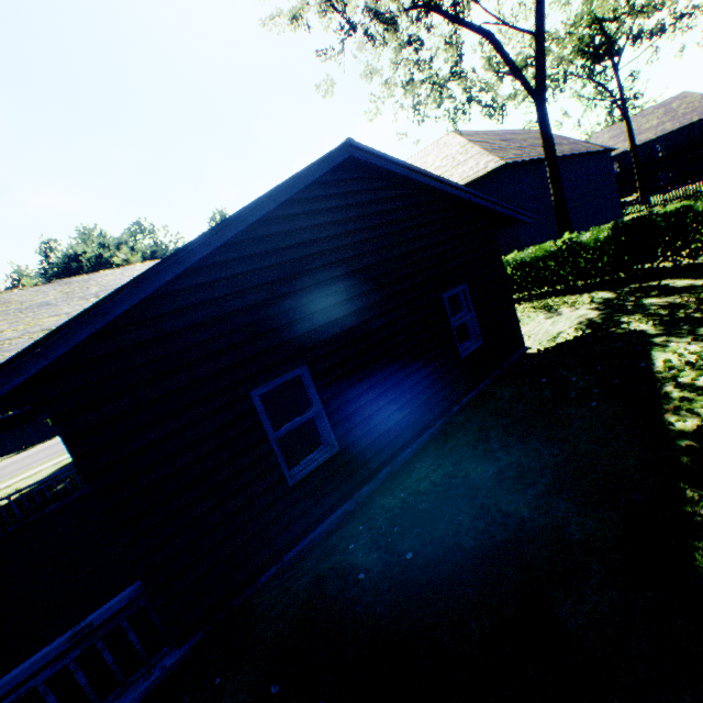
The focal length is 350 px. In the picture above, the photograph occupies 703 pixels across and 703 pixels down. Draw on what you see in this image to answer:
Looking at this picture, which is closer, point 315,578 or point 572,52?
point 315,578

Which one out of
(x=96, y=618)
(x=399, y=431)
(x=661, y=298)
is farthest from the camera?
(x=661, y=298)

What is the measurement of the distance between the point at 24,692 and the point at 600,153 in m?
38.4

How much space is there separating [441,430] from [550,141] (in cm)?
1417

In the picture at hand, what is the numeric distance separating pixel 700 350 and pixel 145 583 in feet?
29.4

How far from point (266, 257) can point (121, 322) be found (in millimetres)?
2185

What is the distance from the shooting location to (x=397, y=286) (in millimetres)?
7172

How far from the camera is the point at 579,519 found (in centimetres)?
372

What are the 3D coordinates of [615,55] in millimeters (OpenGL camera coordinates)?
(24919, 27924, -33156)

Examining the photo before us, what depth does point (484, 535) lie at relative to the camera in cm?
397

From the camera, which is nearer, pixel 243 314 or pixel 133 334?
pixel 133 334

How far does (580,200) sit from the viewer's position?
25.0 m

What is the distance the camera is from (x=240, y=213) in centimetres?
457

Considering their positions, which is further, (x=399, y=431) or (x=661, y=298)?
(x=661, y=298)

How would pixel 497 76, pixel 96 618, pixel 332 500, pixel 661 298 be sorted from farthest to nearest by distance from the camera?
pixel 497 76 → pixel 661 298 → pixel 332 500 → pixel 96 618

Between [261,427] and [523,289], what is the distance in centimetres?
1292

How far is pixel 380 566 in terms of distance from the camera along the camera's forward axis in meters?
4.13

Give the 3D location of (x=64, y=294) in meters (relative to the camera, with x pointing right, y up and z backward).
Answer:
(-5.48, 1.08, -6.71)

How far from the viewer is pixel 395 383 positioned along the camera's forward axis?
274 inches

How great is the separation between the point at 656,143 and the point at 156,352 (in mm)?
65485

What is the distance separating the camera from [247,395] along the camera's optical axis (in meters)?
5.09

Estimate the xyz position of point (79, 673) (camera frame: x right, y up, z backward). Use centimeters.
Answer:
(-295, -349, -381)

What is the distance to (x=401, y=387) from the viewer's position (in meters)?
7.05
